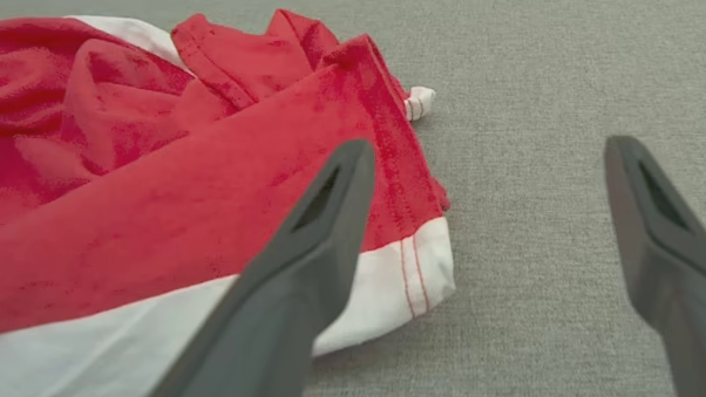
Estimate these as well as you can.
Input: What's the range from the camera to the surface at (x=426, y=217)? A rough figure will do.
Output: 18 centimetres
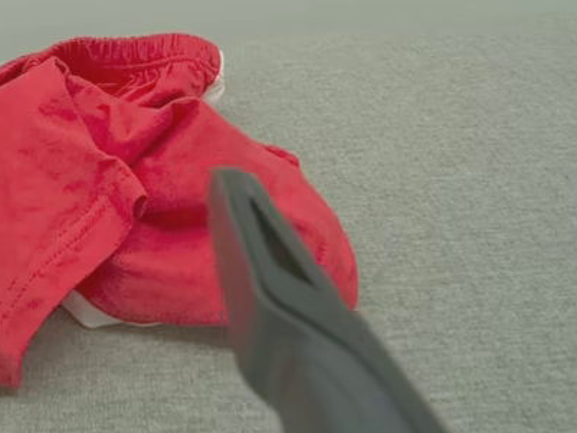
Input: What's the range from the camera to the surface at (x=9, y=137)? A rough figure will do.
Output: 25 centimetres
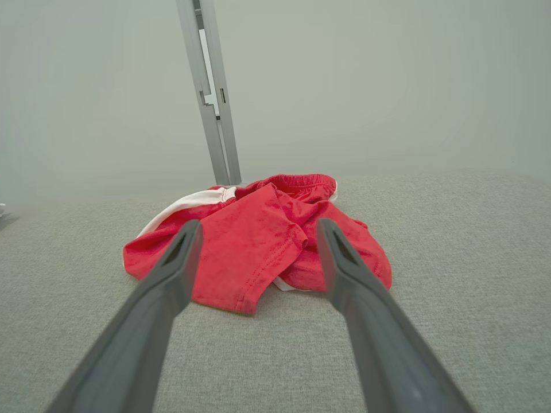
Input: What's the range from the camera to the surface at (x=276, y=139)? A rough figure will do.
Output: 75 centimetres
